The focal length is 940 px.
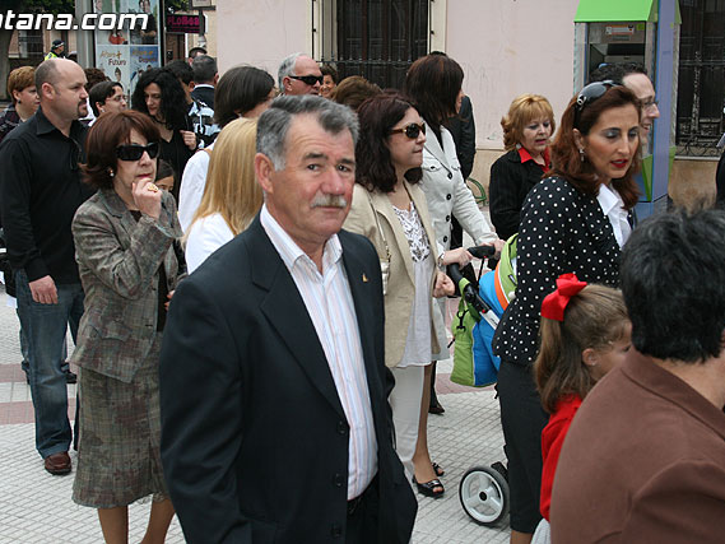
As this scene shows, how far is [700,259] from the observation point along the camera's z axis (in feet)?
5.67

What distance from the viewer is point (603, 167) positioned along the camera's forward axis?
337 cm

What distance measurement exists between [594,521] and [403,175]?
3056 mm

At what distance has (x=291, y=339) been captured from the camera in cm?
228

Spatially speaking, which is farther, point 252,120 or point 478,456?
point 478,456

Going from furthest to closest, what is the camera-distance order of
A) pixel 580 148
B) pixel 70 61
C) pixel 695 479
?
1. pixel 70 61
2. pixel 580 148
3. pixel 695 479

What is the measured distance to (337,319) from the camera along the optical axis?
97.8 inches

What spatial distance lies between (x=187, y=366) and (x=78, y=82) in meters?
3.47

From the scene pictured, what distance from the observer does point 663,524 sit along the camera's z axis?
159cm

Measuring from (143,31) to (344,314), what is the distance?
9109 millimetres

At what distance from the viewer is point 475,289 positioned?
14.8 feet

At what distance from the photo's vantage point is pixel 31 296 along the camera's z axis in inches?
204

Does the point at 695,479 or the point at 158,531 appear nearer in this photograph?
the point at 695,479

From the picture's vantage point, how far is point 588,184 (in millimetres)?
3330

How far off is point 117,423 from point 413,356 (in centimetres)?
149

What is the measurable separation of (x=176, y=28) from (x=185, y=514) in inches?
736

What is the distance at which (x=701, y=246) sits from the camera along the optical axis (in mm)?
1740

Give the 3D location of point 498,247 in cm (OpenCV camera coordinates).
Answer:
(69, -12, 476)

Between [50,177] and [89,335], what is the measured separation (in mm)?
1576

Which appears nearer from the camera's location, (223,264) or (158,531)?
(223,264)

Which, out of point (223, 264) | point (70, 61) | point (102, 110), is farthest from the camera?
point (102, 110)

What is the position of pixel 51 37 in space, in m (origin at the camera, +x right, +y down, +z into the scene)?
(-16.73, -12.62, 50.74)

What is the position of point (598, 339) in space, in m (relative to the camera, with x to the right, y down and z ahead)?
(0.71, 0.20, 2.83)
